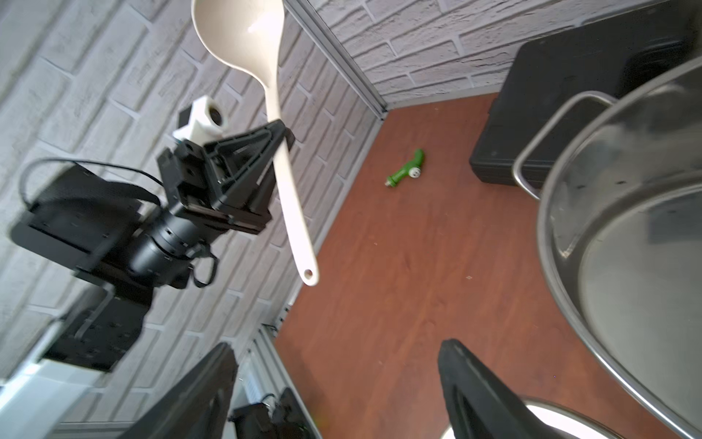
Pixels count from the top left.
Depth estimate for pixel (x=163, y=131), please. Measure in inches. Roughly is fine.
I'd say 20 in.
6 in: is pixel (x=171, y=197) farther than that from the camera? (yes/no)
Yes.
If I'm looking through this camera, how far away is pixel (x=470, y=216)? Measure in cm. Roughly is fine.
The depth is 43 cm.
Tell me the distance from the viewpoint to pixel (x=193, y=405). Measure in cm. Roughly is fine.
That's 7 cm.
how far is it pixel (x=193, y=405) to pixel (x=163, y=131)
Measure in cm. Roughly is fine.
Close to 59 cm.
